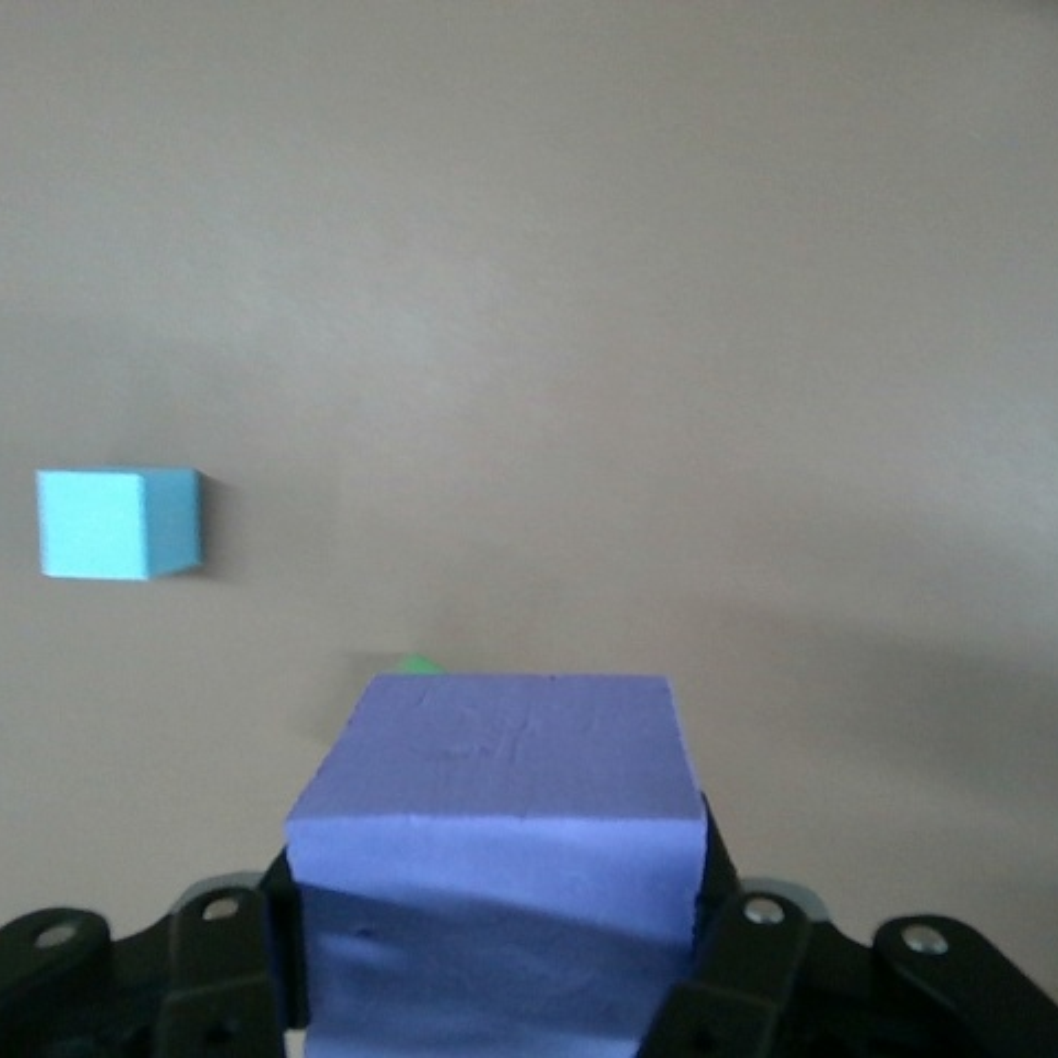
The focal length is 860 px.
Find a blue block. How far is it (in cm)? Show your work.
Location: (115, 523)
Opposite edges: (119, 468), (119, 578)
Span in the image = 578 - 468 = 110 px
Physical span ~ 6.1 cm
Distance = focal length * physical span / span in the image = 860 * 6.1 / 110 = 47.7 cm
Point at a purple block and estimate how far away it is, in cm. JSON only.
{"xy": [499, 832], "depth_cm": 11.2}
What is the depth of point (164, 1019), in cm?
8.7
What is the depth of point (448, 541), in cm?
51.7
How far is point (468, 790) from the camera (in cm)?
11.9
